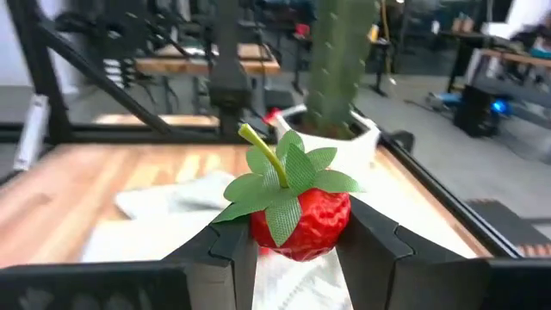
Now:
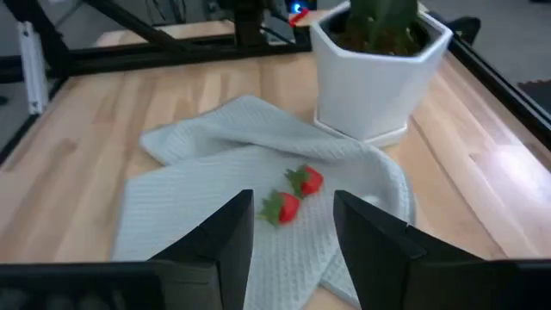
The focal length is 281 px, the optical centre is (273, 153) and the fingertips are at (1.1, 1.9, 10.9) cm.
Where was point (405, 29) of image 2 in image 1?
[344, 124]
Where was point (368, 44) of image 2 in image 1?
[317, 131]
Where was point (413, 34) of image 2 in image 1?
[353, 130]
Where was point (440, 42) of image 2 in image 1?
[368, 134]
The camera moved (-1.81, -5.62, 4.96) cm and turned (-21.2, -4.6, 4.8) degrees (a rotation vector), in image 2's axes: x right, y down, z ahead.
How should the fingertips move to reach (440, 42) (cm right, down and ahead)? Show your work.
Match in image 1: (368, 134)
Lens distortion: small
Corrected for the turn = (368, 134) rotated by (21.2, 4.6, -4.8) degrees = (399, 8)
Shift in x = 399 - 440 = -41 px
Pixels from centre = 399 - 273 = 126 px
Depth = (focal length * move right - pixels from centre * move ahead) / shift = (281 * (-1.81) - 126 * 4.96) / (-41) = (-508.61 - 624.96) / (-41) = -1133.57 / (-41) = 27.6 cm
Right of the camera ~ 16.6 cm
Down from the camera ~ -11.0 cm
From the fingertips = (right, down, depth) - fingertips = (16.6, -11.0, 27.6) - (1.1, 1.9, 10.9) = (15.5, -12.9, 16.7) cm
If I closed now, would that point be between the fingertips? no
